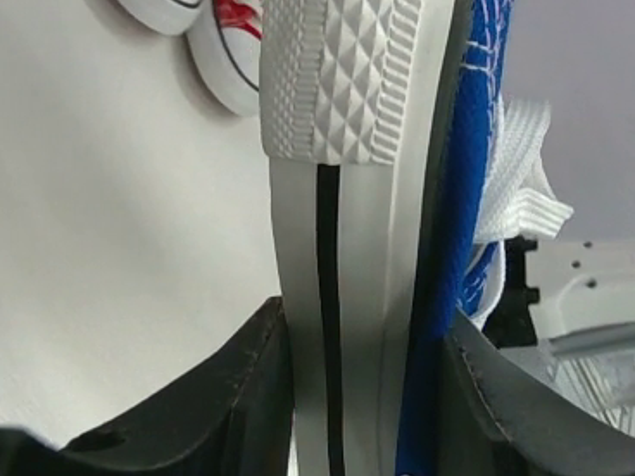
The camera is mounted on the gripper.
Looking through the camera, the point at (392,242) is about 4.4 inches away.
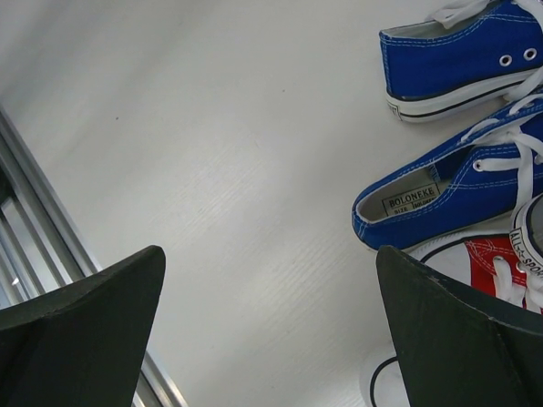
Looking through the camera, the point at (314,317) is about 13.4 inches away.
